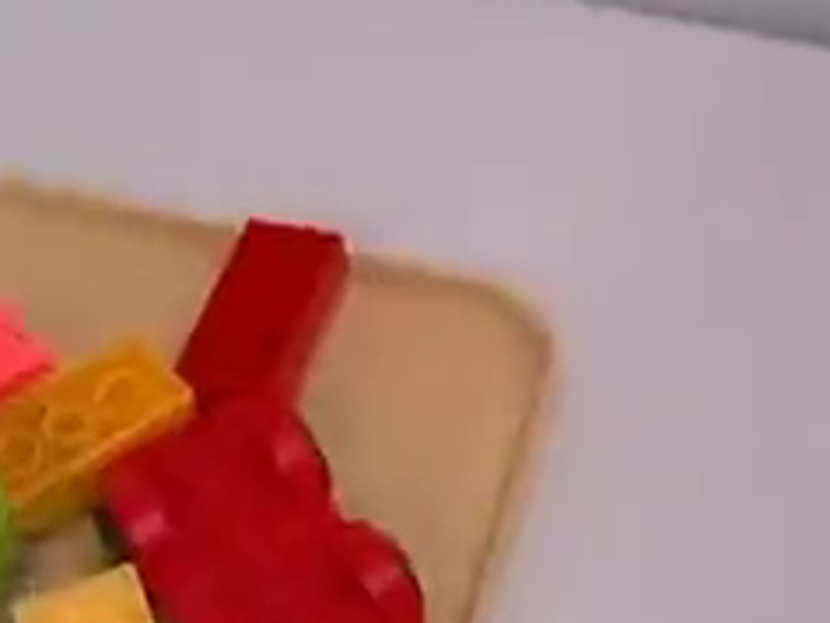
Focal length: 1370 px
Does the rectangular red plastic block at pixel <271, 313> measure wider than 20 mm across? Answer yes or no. yes
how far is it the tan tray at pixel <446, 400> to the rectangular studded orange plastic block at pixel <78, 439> approx. 11 cm
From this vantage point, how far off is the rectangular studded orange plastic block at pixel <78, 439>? approx. 38 cm
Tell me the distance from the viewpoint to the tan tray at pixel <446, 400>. approx. 42 cm
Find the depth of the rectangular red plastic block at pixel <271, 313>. approx. 42 cm
